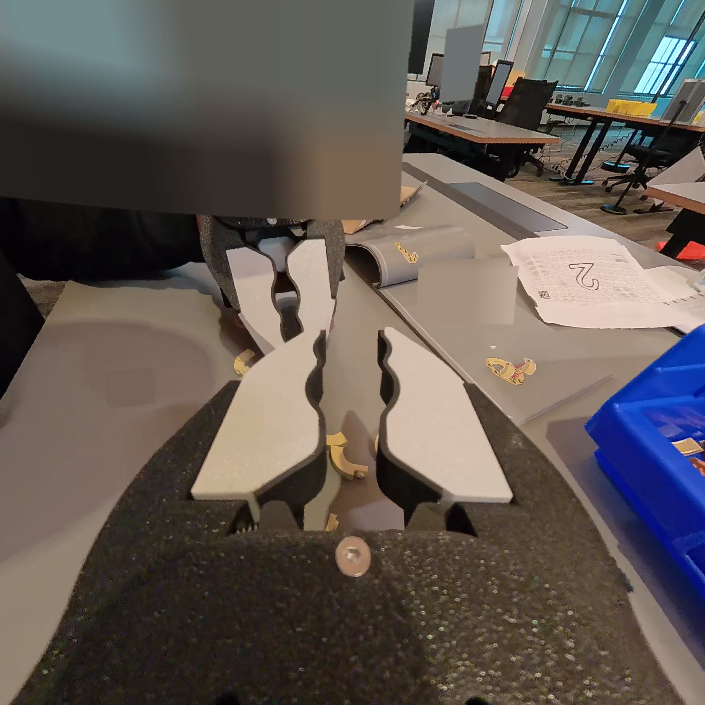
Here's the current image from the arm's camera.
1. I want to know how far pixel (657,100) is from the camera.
496.7 centimeters
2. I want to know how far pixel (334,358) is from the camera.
24.6 centimeters
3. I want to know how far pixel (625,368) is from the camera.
25.8 centimeters
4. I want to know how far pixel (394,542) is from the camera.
5.2 centimeters
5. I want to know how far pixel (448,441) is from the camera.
7.5 centimeters
